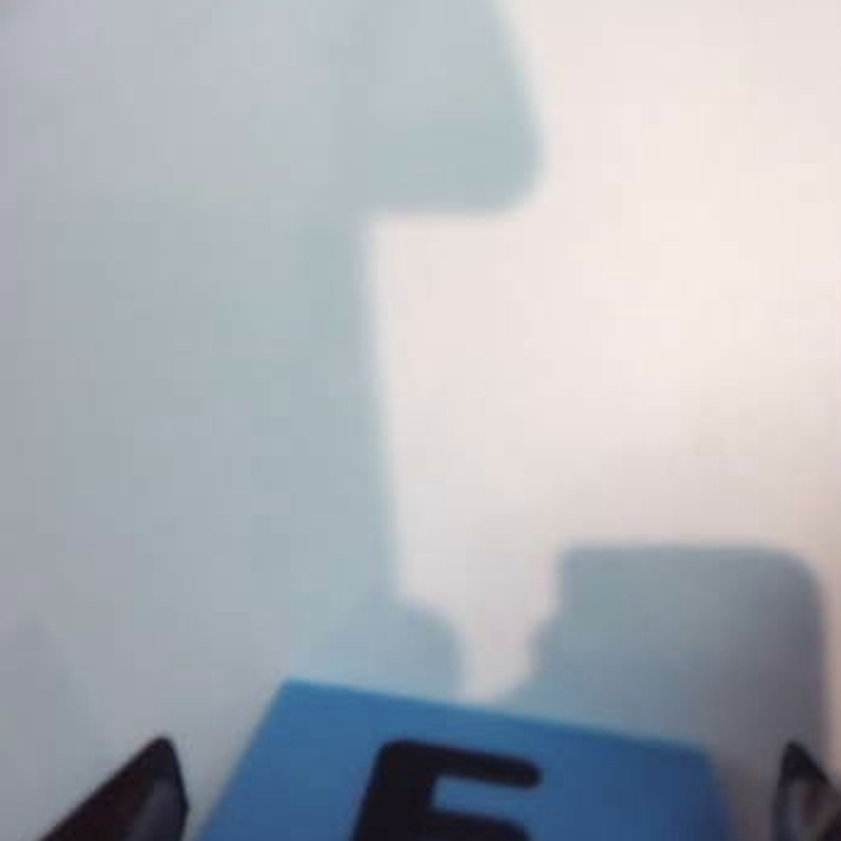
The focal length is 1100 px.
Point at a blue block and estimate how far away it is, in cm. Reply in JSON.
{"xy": [376, 808], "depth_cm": 10.6}
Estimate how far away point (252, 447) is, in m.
0.125
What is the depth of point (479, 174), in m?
0.122
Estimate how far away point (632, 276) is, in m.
0.124
